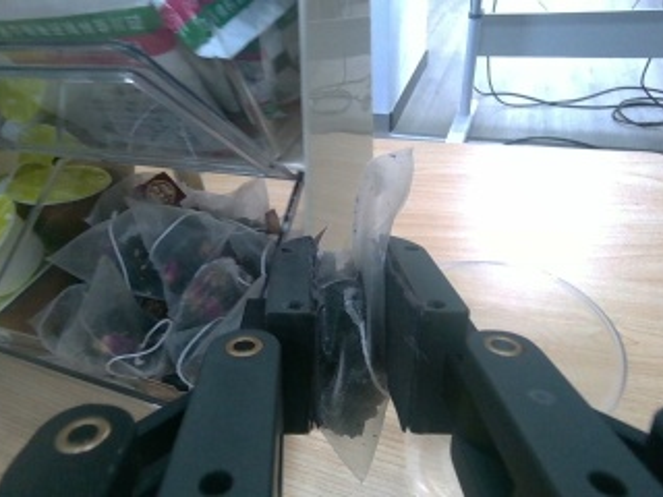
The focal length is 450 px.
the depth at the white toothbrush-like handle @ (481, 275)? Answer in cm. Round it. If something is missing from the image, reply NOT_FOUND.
NOT_FOUND
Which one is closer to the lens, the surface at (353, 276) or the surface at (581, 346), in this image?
the surface at (353, 276)
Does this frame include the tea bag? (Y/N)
Y
